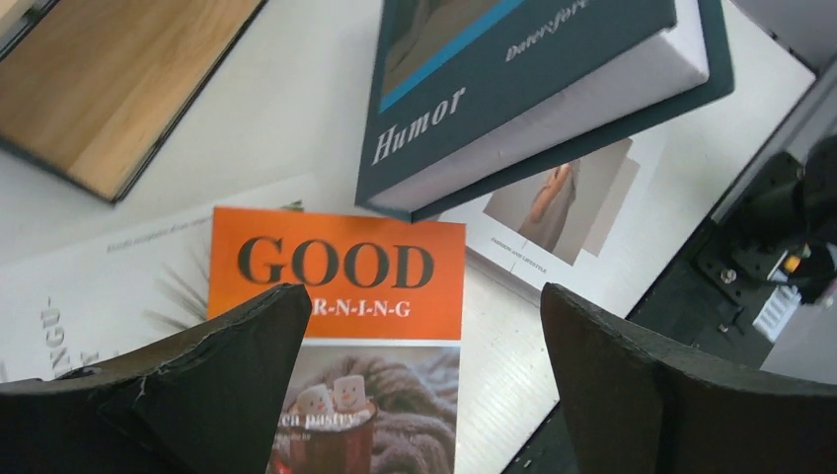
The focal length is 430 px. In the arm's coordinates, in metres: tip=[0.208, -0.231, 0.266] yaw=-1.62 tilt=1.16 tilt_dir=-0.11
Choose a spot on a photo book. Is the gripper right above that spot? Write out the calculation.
Photo book: pixel (109, 293)
Spot straight below the gripper: (390, 331)
Error right in the image ≈ -0.211 m
Error up in the image ≈ 0.027 m
Image right, in the arm's axes = (cos(yaw), sin(yaw)) = (cos(-1.62), sin(-1.62)) = (-0.049, -0.999)
Image up, in the arm's axes = (-sin(yaw), cos(yaw)) = (0.999, -0.049)
Move = error right × image right + error up × image up = -0.211 × (-0.049, -0.999) + 0.027 × (0.999, -0.049) = (0.037, 0.209) m
Target = tip + move = (0.208, -0.231) + (0.037, 0.209) = (0.245, -0.022) m
Length of the move = √(0.037² + 0.209²) = 0.212 m
Lined up (within 0.02 m)? 0.212 ≥ 0.02, so no
